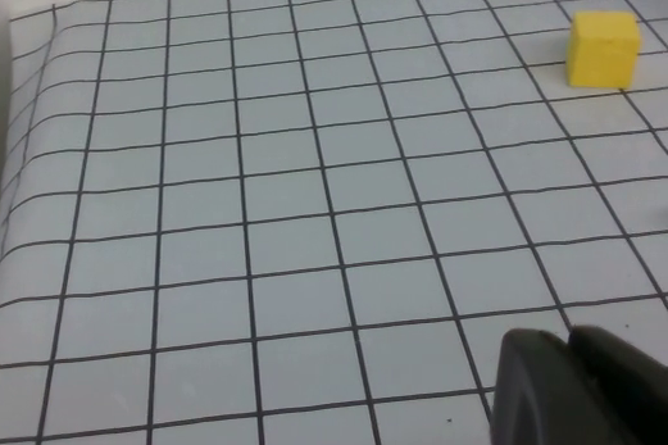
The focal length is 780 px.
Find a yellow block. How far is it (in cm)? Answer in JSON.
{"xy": [604, 48], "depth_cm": 52.7}
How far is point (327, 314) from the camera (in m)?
0.41
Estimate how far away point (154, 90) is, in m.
0.58
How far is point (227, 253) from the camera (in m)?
0.44
